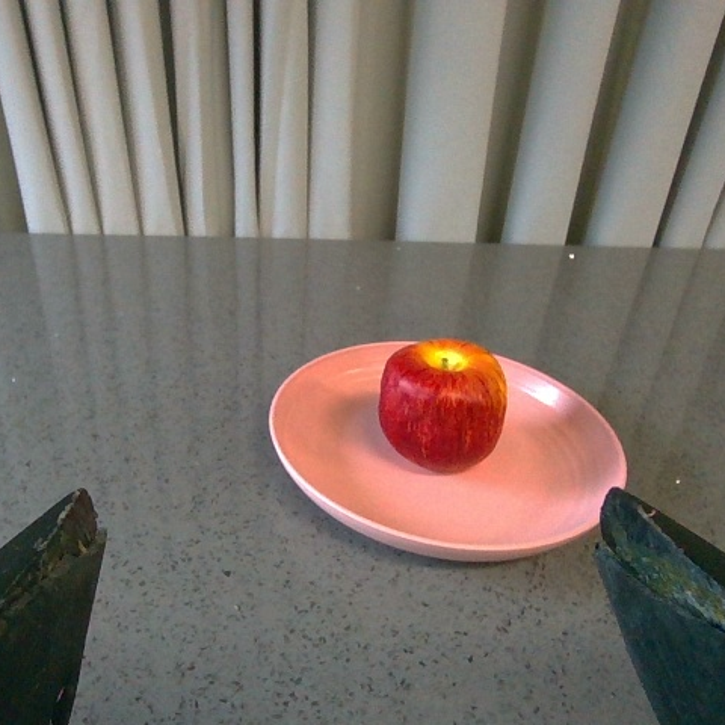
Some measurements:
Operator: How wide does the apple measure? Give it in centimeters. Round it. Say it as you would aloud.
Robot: seven centimetres
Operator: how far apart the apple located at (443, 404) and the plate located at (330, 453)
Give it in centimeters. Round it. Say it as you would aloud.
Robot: eight centimetres
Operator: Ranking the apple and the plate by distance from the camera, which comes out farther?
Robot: the plate
